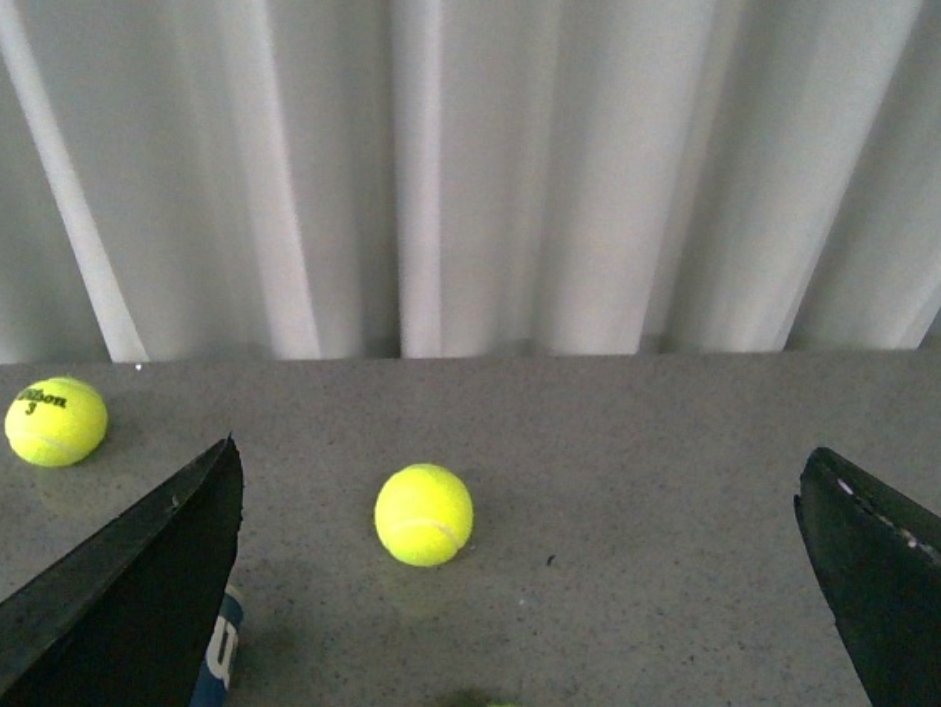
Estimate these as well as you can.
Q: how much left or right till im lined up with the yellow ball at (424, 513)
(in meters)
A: 0.027 to the left
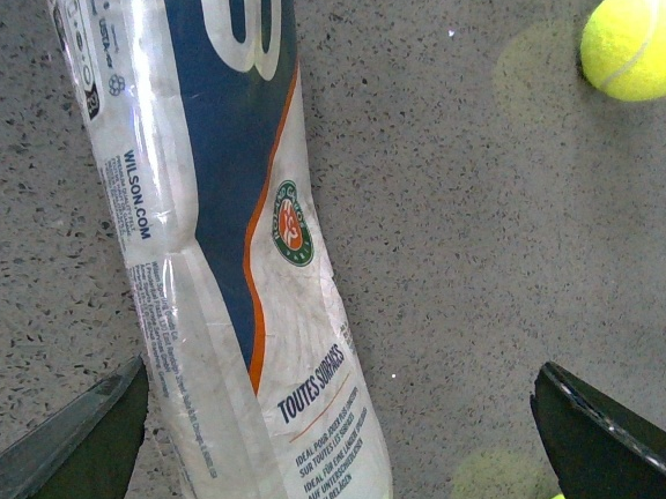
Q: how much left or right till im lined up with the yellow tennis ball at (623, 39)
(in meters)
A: 0.172 to the right
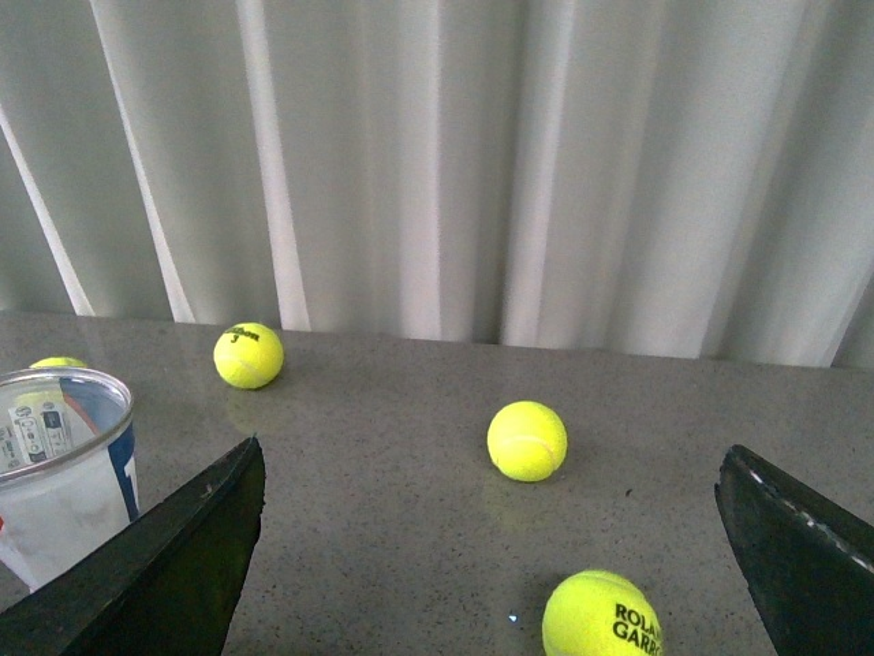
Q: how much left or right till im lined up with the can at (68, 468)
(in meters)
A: 0.160 to the left
